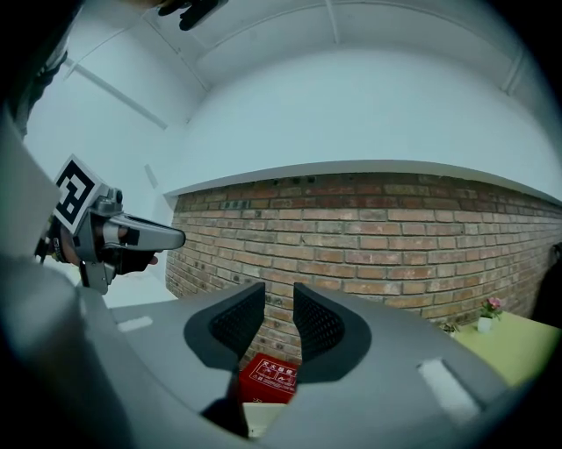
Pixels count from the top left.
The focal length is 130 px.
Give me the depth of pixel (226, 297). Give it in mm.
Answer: roughly 79 mm
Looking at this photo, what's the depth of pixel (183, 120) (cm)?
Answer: roughly 109.6 cm
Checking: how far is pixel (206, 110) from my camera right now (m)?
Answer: roughly 1.049 m
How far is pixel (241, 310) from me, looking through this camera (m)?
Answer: roughly 0.079 m
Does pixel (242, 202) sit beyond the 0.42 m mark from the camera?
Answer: yes
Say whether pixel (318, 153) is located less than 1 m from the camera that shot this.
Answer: yes
